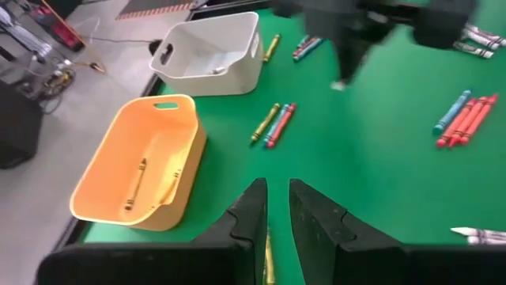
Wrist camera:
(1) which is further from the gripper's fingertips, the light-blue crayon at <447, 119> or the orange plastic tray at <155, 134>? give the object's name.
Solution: the orange plastic tray
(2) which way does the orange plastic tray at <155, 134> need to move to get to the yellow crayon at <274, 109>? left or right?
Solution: right
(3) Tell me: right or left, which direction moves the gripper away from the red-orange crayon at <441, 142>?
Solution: left
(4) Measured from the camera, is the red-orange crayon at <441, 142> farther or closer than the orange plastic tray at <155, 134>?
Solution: closer
